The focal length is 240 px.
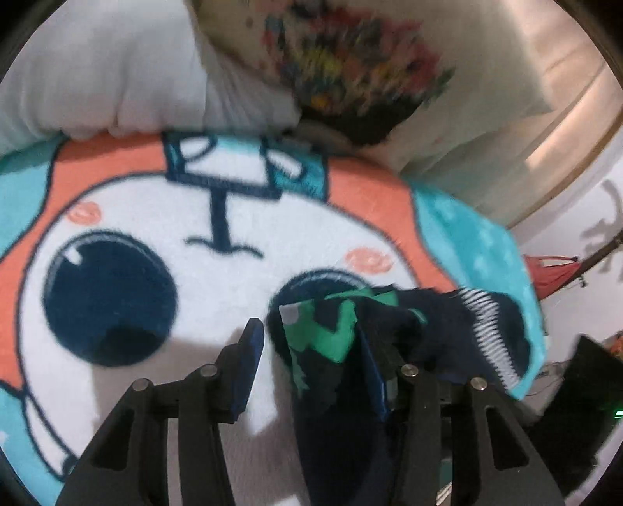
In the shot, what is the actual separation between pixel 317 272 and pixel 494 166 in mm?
395

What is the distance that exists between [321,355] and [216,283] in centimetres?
7.9

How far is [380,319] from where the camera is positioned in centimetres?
12.5

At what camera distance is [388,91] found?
6.19 inches

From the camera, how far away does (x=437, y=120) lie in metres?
0.185

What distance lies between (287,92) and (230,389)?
0.222 m

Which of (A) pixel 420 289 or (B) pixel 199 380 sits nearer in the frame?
(B) pixel 199 380

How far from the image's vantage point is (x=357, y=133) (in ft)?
0.714

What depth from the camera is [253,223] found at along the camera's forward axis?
176 mm

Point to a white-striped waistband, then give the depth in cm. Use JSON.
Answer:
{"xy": [492, 335], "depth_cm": 19.4}

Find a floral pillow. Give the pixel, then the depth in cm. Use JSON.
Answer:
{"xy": [342, 66], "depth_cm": 14.0}

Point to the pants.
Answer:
(393,331)

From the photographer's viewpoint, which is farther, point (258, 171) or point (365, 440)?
point (258, 171)

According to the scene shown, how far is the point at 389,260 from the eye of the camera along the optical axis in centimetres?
21.8

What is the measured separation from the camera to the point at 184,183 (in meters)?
0.166

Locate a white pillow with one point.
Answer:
(105,78)

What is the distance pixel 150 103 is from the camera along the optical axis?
128 mm

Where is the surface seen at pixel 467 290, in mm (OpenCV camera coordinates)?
(169, 30, 217)

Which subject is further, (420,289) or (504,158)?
(504,158)

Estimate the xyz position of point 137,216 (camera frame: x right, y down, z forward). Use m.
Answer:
(-0.123, -0.032, 0.138)

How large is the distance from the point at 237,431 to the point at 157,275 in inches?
4.12

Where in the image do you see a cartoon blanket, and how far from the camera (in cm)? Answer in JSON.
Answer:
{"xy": [163, 218], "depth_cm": 14.6}
